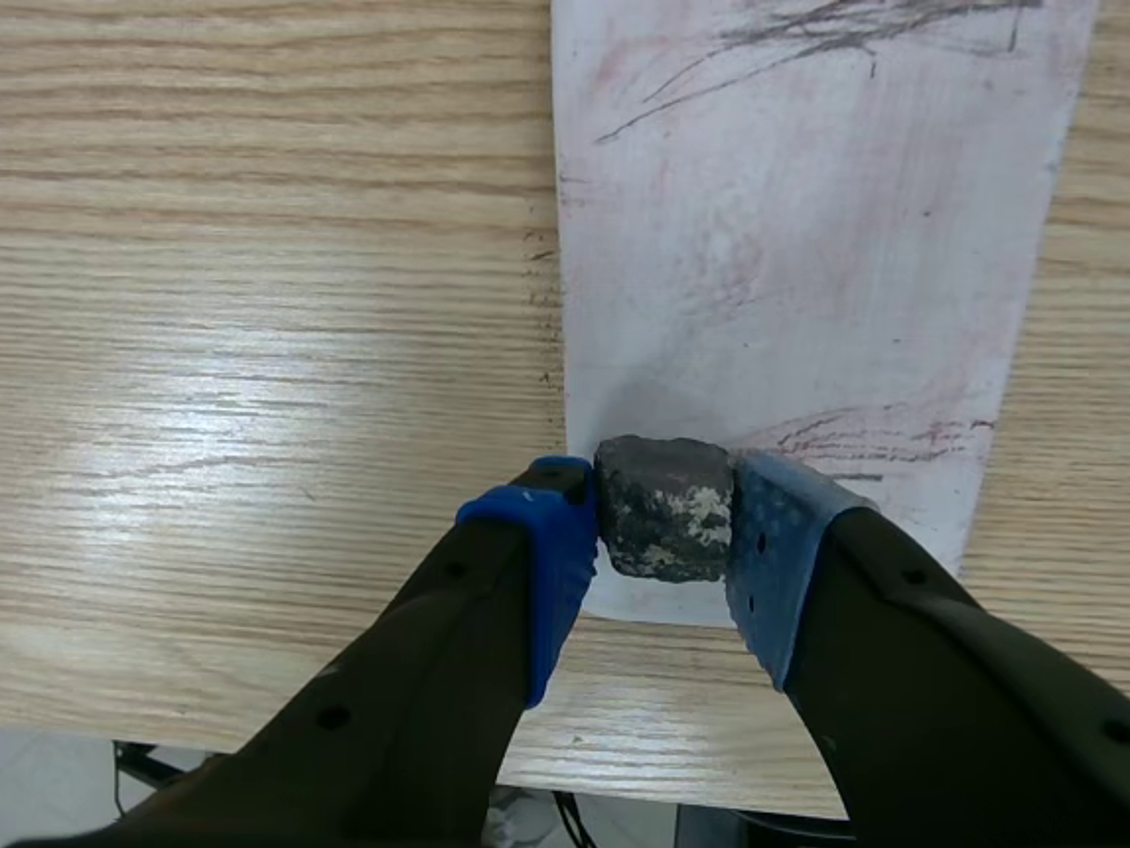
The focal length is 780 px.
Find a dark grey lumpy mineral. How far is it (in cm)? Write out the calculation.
Location: (665, 492)
Edge pixels: (600, 508), (730, 508)
Apparent span = 730 - 600 = 130 px
Real span ≈ 2.2 cm
Distance from the camera = focal length × real span / apparent span = 780 × 2.2 / 130 = 13.2 cm
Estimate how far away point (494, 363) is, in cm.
12.6
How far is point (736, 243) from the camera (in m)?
0.103
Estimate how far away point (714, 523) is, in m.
0.127
